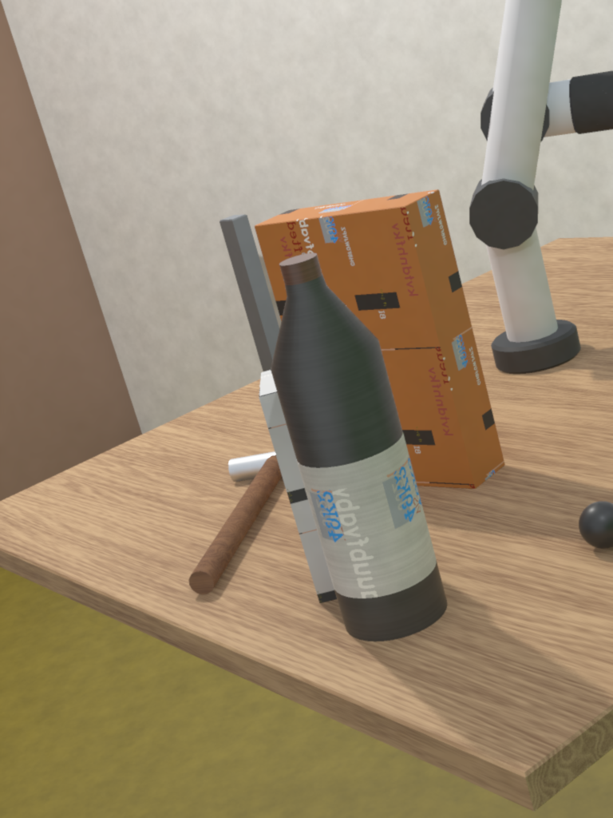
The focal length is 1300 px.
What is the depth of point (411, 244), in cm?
122.4
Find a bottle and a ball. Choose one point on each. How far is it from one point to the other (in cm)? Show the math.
Bottle: at (353, 462), depth ≈ 100.1 cm
Ball: at (597, 524), depth ≈ 107.8 cm
Gap in the image plane ≈ 21.2 cm
Depth gap = 107.8 - 100.1 = 7.7 cm
Straight-line distance = √(gap in the image plane² + depth gap²) = √(21.2² + 7.7²) = 22.6 cm
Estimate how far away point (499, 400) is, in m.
1.53
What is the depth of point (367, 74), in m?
3.89
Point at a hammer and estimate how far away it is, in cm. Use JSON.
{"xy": [238, 518], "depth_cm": 132.7}
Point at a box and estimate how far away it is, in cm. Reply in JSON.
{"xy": [409, 319], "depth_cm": 126.2}
